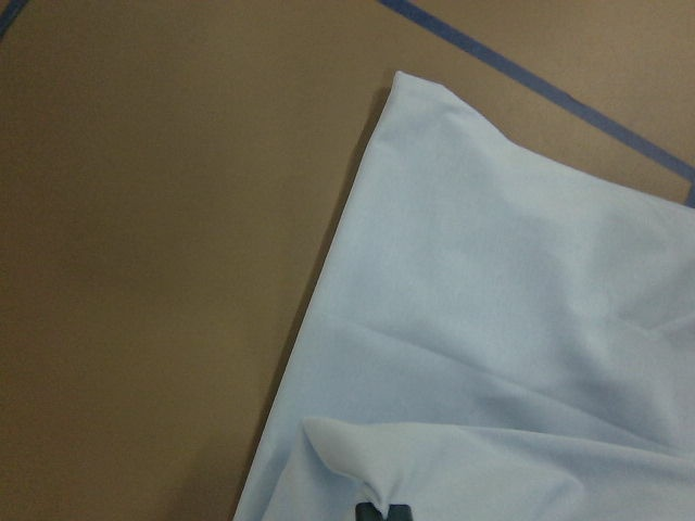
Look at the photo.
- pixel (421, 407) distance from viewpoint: 26.8 centimetres
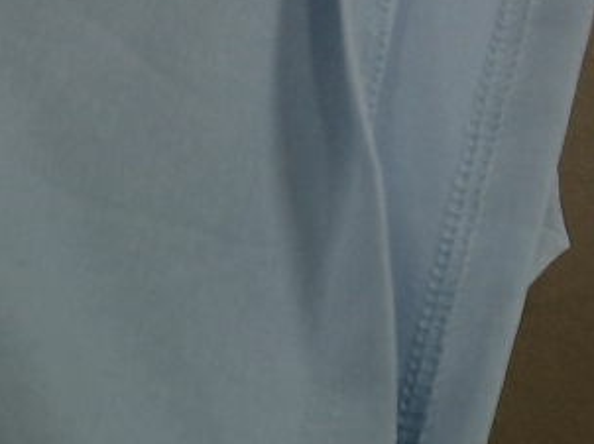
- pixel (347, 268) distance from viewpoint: 19.3 centimetres
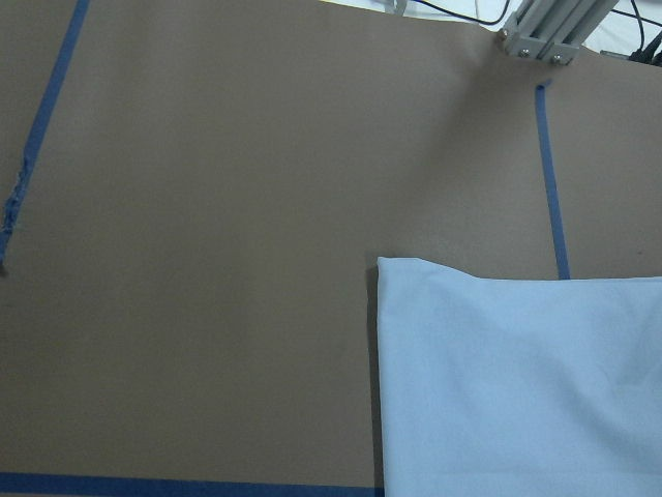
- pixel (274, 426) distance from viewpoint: 29.4 centimetres
